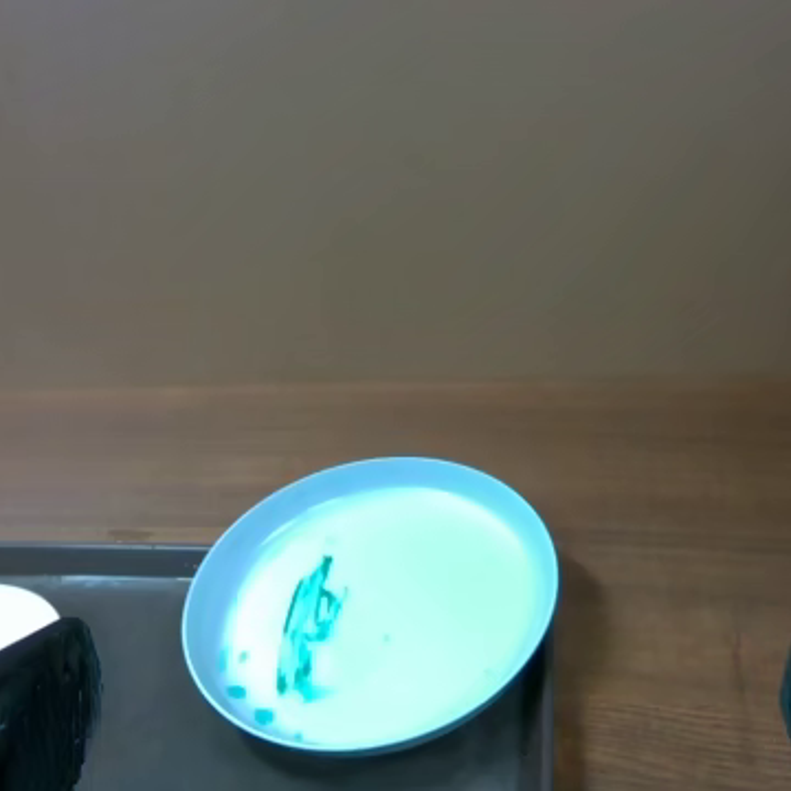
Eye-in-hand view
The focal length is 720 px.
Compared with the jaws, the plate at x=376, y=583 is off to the left.
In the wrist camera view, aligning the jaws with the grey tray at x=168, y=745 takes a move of 119 millimetres left and 194 millimetres down.
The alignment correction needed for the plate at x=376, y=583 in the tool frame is 35 millimetres left and 171 millimetres down.
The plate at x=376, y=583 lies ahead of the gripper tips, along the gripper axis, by 222 millimetres.
